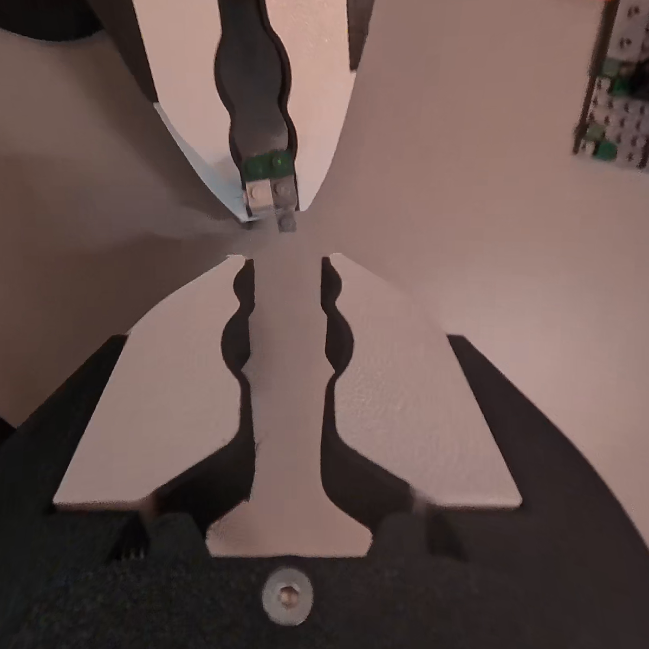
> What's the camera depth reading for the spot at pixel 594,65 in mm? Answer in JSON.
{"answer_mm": 225}
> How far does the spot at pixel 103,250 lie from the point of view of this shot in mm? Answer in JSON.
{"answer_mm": 212}
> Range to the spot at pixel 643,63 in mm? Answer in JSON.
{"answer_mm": 216}
